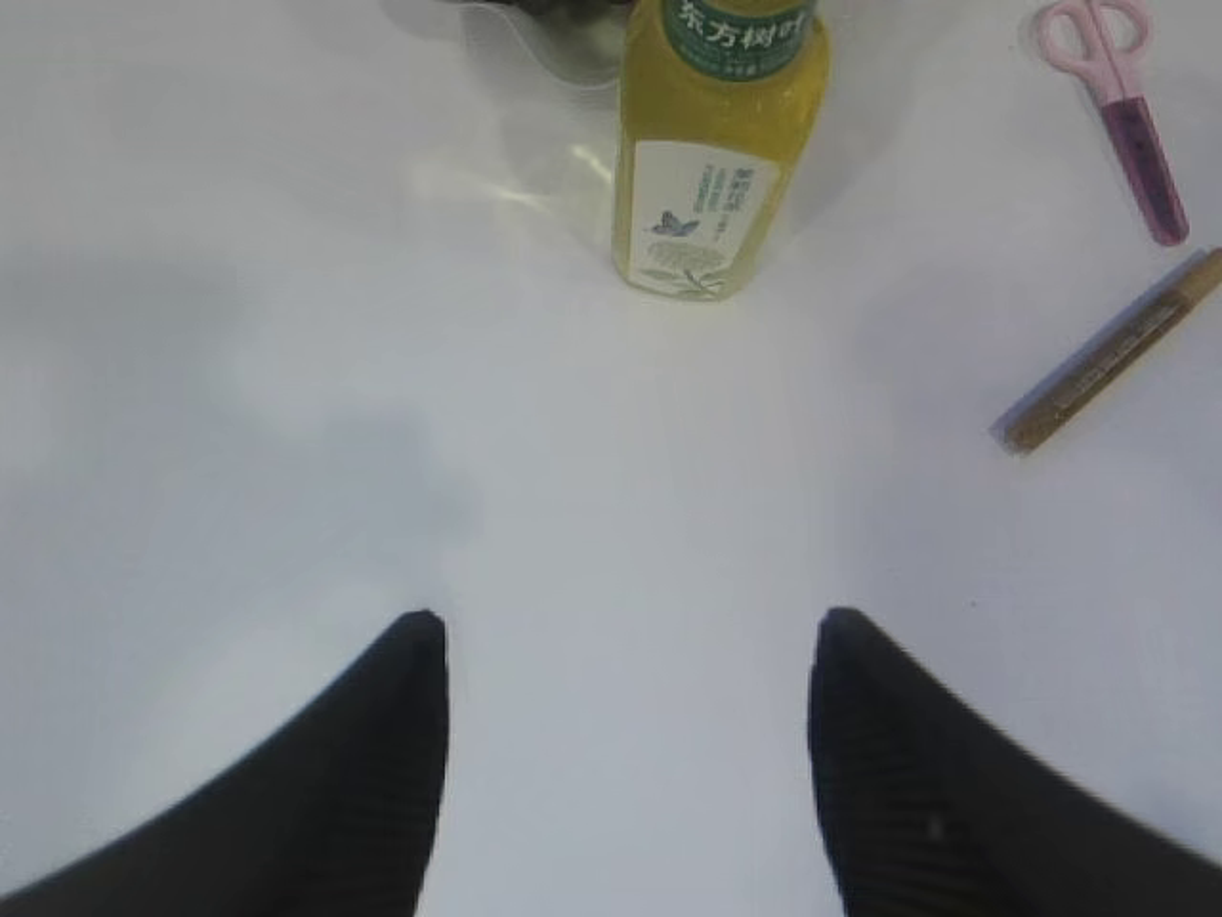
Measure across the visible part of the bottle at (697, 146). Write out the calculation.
Actual size ≈ 5.3 cm
Edge pixels: (622, 143), (801, 152)
Size in pixels = sqrt((801 - 622)^2 + (152 - 143)^2) = 179 px
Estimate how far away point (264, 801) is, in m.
0.076
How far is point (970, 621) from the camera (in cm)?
36.7
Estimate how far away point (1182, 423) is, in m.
0.386
